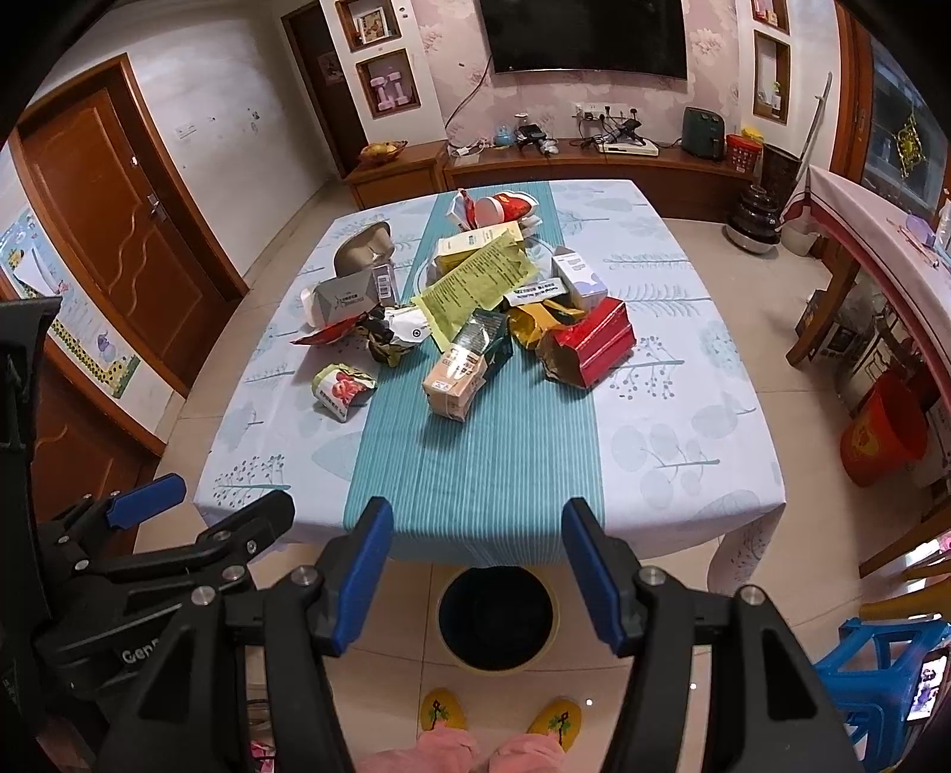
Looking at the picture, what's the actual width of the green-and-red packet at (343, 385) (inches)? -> 2.1 in
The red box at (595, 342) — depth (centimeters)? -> 31.3 cm
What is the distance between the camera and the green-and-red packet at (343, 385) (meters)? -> 0.360 m
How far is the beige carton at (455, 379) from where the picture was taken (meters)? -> 0.310 m
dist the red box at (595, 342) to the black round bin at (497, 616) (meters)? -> 0.690 m
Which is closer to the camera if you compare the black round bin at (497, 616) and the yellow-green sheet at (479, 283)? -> The yellow-green sheet
